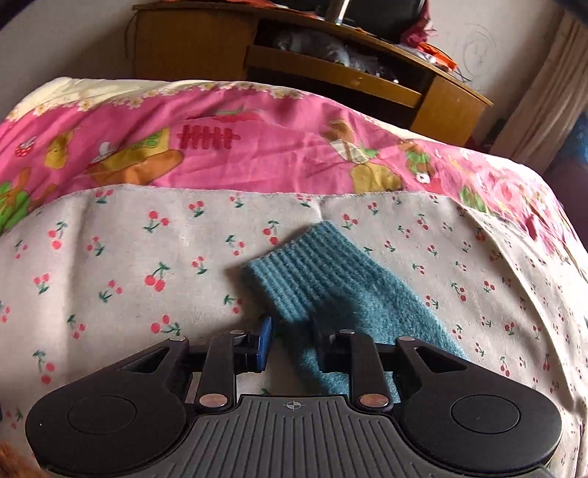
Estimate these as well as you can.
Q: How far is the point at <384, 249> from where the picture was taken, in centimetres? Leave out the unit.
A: 20.1
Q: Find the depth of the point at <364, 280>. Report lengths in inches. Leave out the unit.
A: 6.7
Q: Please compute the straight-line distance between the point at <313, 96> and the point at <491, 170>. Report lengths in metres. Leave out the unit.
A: 0.465
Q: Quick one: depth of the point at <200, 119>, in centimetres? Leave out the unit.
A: 20.2
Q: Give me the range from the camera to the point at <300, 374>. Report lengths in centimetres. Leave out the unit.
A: 12.6
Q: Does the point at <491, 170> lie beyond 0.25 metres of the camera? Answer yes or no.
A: Yes.
